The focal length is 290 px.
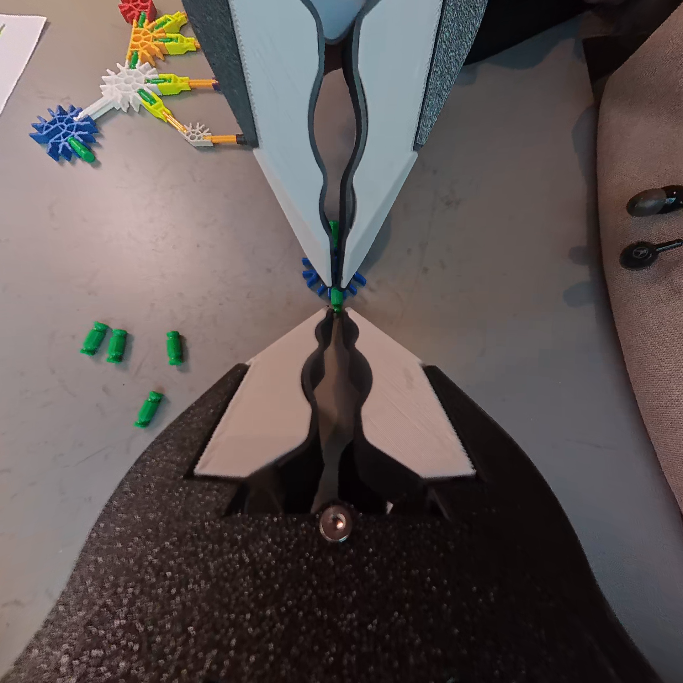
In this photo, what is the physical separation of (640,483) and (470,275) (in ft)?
0.42

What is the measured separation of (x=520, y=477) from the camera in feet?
0.21

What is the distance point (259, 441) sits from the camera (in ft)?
0.23

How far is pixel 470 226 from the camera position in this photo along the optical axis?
17.0 cm

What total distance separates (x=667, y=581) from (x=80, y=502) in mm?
269

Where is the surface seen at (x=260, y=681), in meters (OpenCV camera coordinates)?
(-0.010, 0.043, 0.036)

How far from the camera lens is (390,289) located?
16.1 centimetres

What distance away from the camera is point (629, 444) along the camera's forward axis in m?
0.14

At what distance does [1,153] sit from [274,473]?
0.28 metres

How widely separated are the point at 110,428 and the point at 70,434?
0.063 ft

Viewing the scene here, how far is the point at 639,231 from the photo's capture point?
0.464ft

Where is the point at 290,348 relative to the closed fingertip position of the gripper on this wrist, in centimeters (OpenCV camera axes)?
(-1.9, 1.7, -4.8)

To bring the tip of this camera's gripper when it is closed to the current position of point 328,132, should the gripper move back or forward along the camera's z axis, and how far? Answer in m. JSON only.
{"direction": "forward", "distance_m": 0.034}

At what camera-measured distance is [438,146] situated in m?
0.18

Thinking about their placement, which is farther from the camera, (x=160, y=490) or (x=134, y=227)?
(x=134, y=227)

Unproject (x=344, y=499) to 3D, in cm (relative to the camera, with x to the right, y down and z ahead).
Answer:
(0.2, 7.5, 13.5)

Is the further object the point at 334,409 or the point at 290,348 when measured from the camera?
the point at 334,409

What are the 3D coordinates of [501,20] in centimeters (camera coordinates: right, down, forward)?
(10.5, -21.1, 18.8)

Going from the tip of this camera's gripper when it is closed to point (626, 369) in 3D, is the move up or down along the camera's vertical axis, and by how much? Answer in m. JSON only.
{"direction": "down", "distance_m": 0.029}

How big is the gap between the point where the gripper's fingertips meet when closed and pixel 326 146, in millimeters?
116

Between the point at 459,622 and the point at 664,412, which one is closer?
the point at 459,622

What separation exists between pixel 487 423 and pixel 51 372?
205 millimetres

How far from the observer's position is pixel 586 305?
0.517ft

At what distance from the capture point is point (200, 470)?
6.5cm

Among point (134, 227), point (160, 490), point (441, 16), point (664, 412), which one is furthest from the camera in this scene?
point (134, 227)

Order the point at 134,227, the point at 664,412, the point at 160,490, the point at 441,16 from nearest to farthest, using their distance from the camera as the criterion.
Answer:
the point at 160,490, the point at 441,16, the point at 664,412, the point at 134,227

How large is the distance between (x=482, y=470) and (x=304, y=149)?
0.381ft
